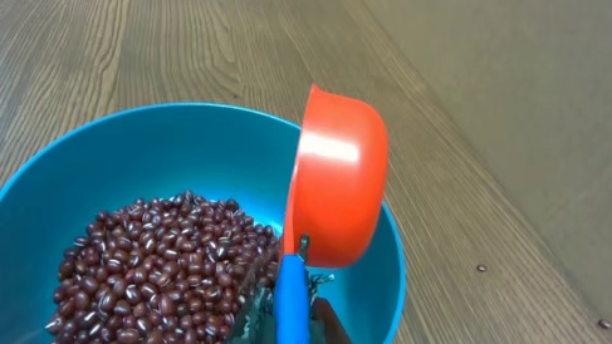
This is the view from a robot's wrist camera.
Of the spot at (540, 227) and the spot at (473, 324), the camera is closer to the spot at (473, 324).
The spot at (409, 291) appears at a camera distance of 297 mm.
The spot at (1, 182) appears at a camera distance of 278 mm.
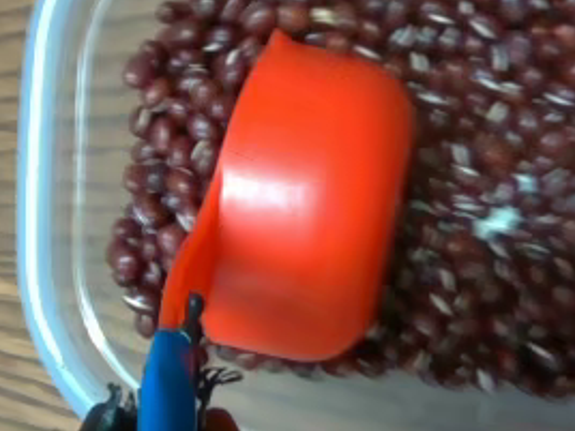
Of the spot at (473, 20) and the spot at (357, 417), the camera is closer to the spot at (473, 20).
The spot at (385, 219) appears at a camera distance of 138 mm.
The spot at (479, 410) appears at a camera distance of 180 mm.
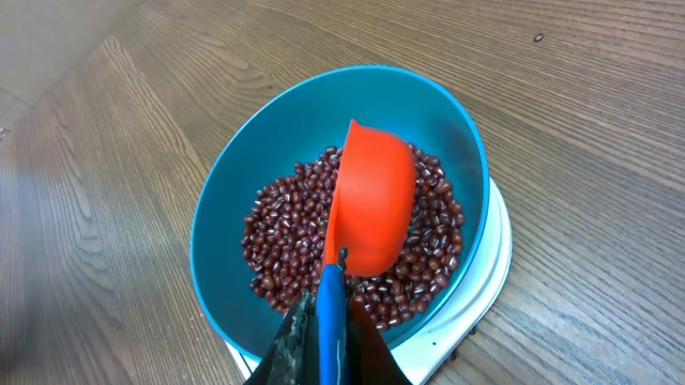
Of the spot at (283, 281) and the spot at (580, 60), the camera is closer to the spot at (283, 281).
The spot at (434, 353) appears at a camera distance of 197 mm.
The spot at (157, 362) appears at a camera distance of 301 mm.
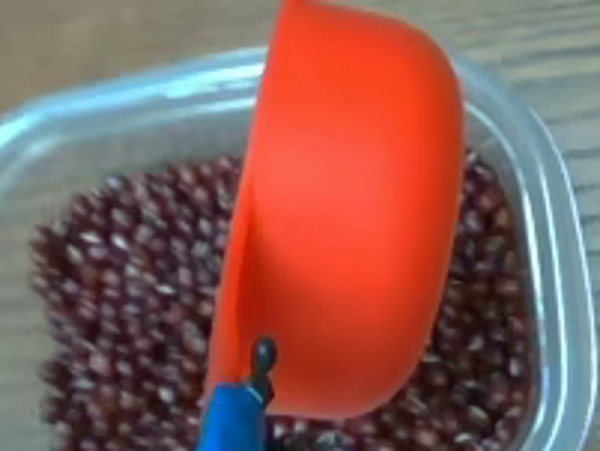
Of the spot at (49, 410) and the spot at (252, 73), the camera is closer to the spot at (252, 73).
The spot at (100, 234) appears at a camera distance of 276 mm.
The spot at (282, 91) appears at a camera distance of 121 mm.
